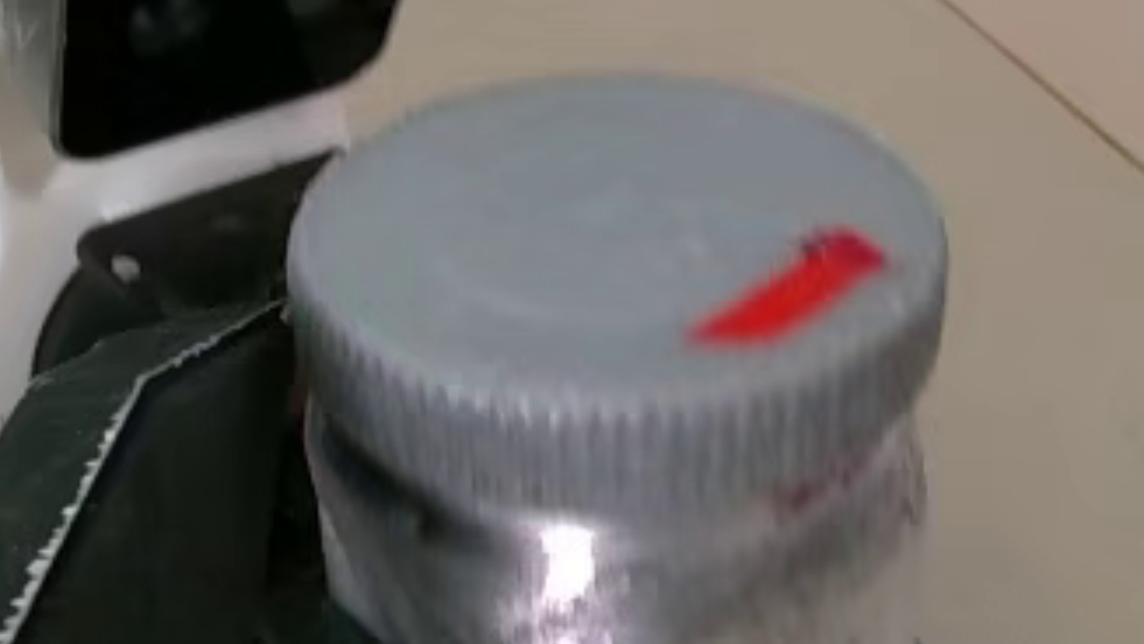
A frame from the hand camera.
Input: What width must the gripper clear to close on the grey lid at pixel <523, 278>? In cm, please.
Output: 4.3cm, roughly.
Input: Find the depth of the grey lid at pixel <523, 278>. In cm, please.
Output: Its depth is about 9.0cm.
